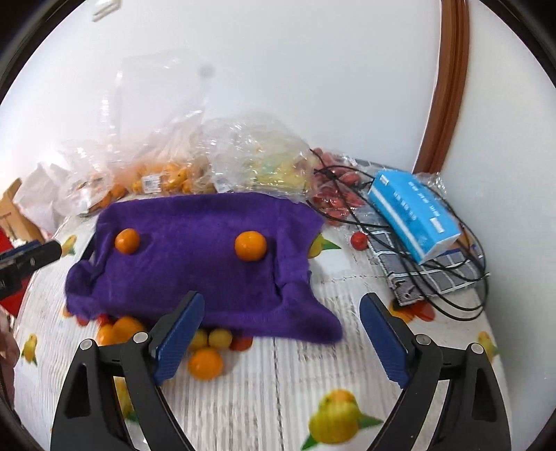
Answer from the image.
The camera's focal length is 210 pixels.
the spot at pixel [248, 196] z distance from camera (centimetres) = 33.2
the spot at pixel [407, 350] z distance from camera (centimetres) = 6.1
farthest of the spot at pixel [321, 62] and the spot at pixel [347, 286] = spot at pixel [321, 62]
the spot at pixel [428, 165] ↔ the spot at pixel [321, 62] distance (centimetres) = 37.4
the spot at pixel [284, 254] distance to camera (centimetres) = 25.1
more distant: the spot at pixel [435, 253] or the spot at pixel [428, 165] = spot at pixel [428, 165]
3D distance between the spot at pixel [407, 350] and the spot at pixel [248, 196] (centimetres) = 30.7
